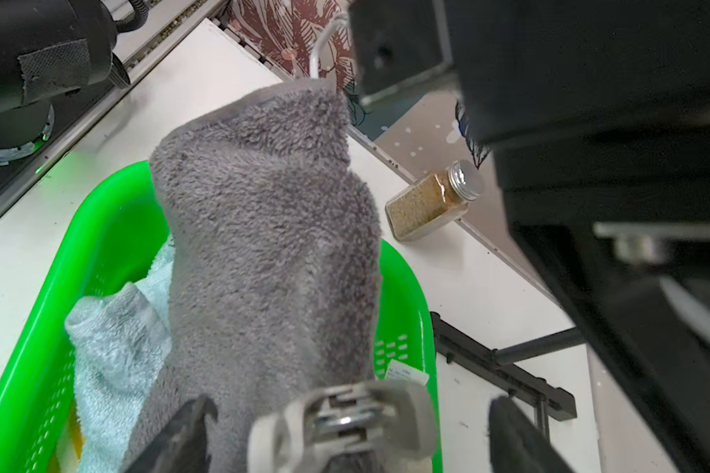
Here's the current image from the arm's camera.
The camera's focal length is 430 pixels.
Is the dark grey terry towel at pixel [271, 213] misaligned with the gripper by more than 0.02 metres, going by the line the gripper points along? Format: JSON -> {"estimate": true}
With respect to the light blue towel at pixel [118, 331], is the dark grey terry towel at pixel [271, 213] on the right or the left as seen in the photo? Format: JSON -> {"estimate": "right"}
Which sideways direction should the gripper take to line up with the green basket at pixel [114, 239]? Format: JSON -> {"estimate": "left"}
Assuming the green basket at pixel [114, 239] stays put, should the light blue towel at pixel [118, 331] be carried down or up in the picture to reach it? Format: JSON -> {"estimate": "up"}
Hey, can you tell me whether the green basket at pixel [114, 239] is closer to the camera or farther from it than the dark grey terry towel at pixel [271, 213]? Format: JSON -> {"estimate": "farther"}
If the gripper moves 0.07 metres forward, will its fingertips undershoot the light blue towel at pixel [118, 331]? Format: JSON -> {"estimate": true}
